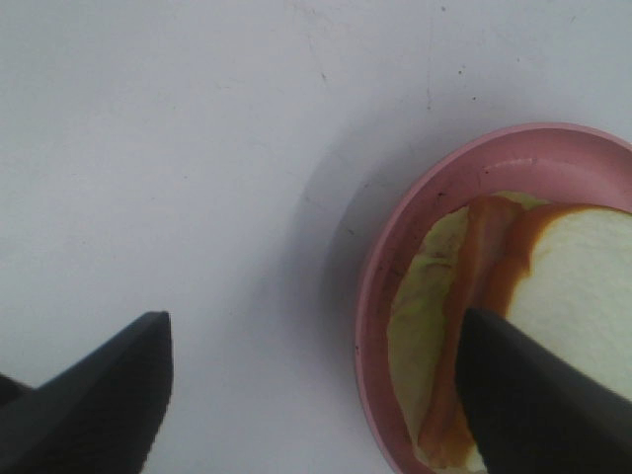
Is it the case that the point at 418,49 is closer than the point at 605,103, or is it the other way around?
the point at 418,49

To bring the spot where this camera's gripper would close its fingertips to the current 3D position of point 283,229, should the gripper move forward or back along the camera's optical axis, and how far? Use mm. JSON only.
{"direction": "forward", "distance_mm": 130}

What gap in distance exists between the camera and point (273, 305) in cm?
25.0

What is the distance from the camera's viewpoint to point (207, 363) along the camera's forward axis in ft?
0.80

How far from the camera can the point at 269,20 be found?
0.25 metres

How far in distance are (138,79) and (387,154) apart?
0.421ft

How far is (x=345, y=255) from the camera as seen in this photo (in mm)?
257

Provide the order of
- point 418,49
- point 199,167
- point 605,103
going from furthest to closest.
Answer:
point 605,103 → point 418,49 → point 199,167

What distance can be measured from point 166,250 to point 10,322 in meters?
0.07

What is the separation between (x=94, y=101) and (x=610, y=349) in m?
0.27

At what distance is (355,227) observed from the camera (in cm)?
25.8

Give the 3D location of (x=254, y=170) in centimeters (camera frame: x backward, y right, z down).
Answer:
(-24.7, -3.1, -2.4)

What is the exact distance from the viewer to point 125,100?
9.21 inches

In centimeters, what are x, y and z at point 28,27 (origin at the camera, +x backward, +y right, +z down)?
(-22.5, -13.0, -8.6)

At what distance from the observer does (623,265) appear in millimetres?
232

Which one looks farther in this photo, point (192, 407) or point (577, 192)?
point (577, 192)

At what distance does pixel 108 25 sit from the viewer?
0.760 ft

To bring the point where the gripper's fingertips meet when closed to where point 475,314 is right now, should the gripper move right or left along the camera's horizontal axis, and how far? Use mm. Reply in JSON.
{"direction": "right", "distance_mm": 36}

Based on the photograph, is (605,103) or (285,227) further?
(605,103)

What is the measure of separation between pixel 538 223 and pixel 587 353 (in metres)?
0.06

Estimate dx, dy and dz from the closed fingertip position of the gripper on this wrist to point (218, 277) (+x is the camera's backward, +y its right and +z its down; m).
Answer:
(-0.124, -0.048, -0.001)

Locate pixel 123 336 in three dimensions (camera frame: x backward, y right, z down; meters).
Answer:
(-0.101, -0.039, 0.024)

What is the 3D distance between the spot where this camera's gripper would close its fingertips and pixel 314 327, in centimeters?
13.6

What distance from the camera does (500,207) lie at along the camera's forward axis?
23.7cm

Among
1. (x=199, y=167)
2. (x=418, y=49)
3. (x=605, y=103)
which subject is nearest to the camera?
(x=199, y=167)

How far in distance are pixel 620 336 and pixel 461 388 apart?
0.510 ft

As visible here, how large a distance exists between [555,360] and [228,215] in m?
0.18
